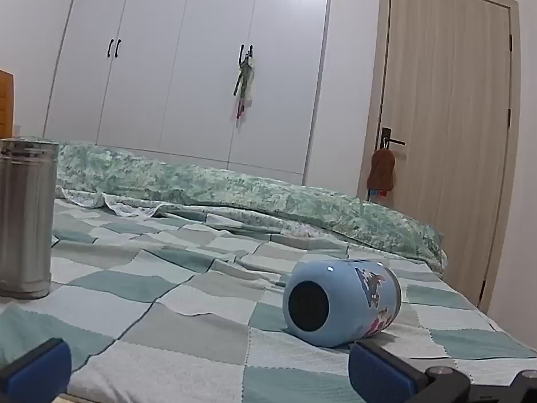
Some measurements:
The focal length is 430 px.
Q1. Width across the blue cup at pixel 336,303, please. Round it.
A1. 0.08 m

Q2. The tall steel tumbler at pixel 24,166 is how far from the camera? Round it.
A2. 0.35 m

